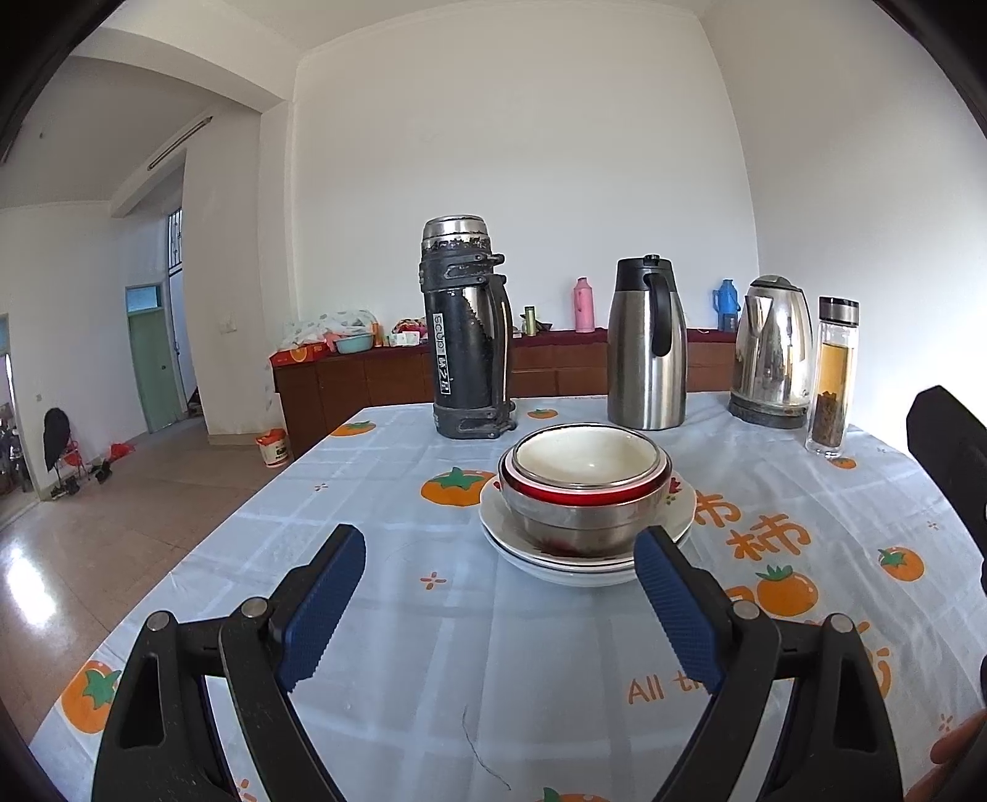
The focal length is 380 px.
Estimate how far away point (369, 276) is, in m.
2.551
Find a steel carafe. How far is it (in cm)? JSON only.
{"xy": [645, 346], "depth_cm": 51.2}
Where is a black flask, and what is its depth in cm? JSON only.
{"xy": [468, 327], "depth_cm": 52.0}
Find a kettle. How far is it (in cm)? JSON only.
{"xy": [770, 351], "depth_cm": 49.4}
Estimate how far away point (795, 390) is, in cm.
48.2
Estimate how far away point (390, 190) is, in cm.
232.3
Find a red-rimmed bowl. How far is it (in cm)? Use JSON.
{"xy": [585, 486], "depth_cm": 22.2}
